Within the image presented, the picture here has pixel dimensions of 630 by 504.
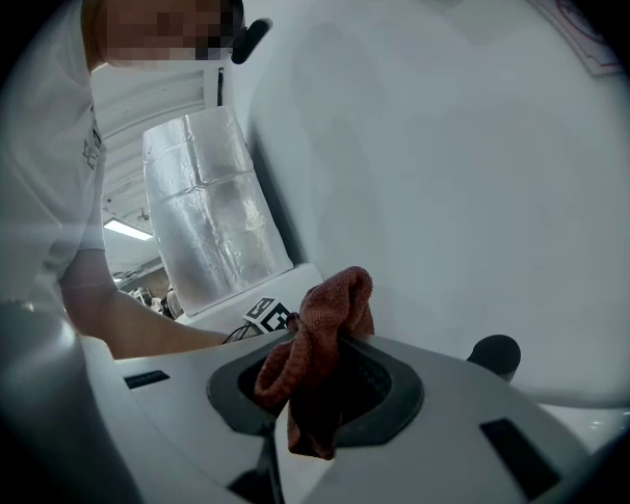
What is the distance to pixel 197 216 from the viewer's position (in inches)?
15.21

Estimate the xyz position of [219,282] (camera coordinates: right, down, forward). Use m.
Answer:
(-0.267, 0.084, 0.401)

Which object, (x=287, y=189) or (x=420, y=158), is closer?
(x=420, y=158)

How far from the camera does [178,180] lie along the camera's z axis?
36.5cm

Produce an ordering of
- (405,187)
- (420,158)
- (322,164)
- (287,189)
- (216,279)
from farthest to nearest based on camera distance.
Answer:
(287,189) > (216,279) > (322,164) > (405,187) > (420,158)

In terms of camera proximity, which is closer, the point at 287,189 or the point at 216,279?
the point at 216,279

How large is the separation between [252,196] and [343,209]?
304 millimetres

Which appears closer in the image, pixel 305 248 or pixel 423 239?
pixel 423 239

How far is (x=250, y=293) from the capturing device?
1.317 ft

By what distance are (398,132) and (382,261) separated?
20.1cm

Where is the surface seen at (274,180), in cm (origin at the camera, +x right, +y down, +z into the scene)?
(-13.6, -24.4, 50.3)

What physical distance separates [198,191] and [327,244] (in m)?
0.410

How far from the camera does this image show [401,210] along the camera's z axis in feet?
0.667

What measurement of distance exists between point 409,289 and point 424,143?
0.702 ft

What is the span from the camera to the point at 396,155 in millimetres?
177

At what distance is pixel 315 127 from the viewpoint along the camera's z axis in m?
0.271

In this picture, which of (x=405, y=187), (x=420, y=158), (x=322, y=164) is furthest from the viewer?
(x=322, y=164)

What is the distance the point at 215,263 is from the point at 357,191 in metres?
0.402

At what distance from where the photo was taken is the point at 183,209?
0.371 m

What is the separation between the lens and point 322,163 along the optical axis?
0.975ft

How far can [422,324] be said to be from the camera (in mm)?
229

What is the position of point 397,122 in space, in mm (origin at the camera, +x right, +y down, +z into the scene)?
(105, -167, 154)

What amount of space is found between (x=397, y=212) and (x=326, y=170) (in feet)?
0.546
